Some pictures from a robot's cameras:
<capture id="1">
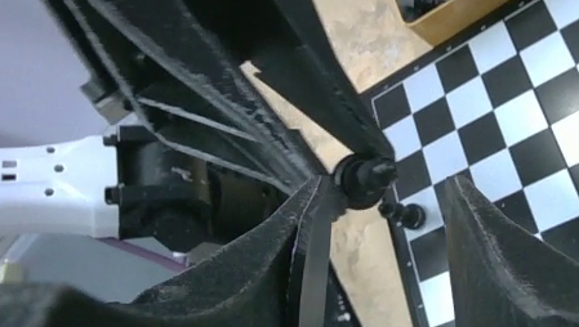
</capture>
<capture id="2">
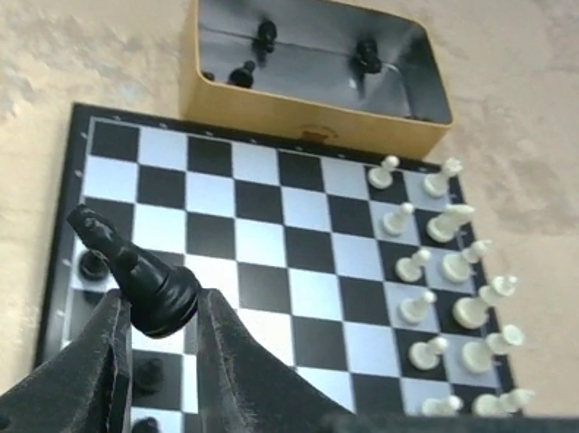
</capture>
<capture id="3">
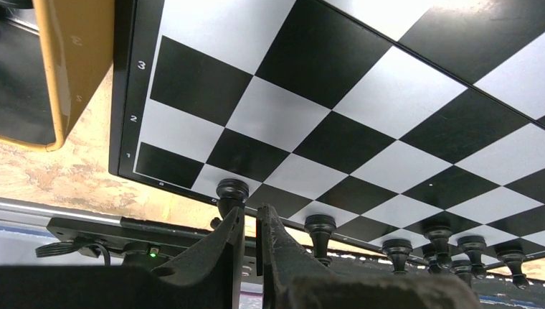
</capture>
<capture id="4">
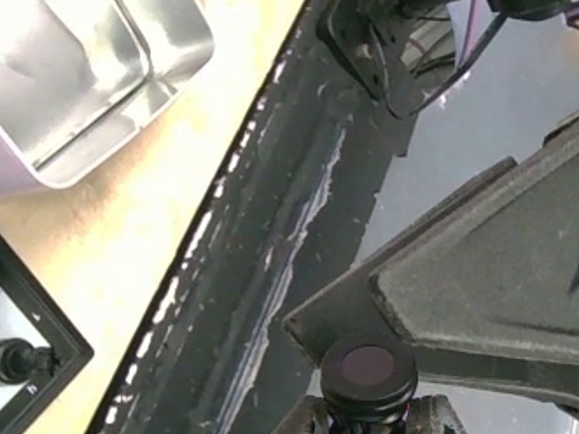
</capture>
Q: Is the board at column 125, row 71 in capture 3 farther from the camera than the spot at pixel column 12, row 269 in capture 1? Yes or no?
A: No
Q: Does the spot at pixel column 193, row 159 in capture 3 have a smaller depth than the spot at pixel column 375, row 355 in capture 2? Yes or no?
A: Yes
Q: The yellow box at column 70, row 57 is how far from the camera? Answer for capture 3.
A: 7.3 cm
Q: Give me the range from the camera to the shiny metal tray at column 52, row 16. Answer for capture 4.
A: 35.0 cm
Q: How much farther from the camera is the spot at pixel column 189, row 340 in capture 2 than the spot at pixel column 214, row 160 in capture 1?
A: 13.6 cm
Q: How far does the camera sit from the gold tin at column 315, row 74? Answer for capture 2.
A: 53.0 cm
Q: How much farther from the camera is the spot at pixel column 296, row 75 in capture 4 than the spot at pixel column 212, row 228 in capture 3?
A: 20.4 cm
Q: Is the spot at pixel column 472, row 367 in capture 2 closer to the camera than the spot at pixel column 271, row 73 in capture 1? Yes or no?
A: No
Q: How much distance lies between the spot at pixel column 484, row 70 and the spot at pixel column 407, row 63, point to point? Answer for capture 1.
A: 7.2 cm
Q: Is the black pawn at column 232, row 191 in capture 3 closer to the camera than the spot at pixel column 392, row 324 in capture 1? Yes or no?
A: Yes
